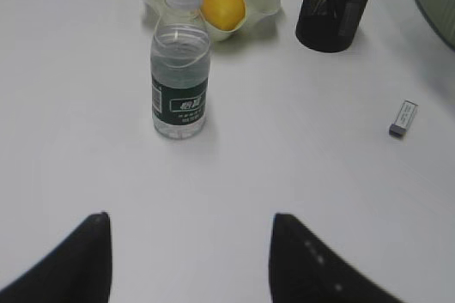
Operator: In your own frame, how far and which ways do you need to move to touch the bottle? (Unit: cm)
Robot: Left: 0.4 centimeters / up: 1.1 centimeters / forward: 28.2 centimeters.
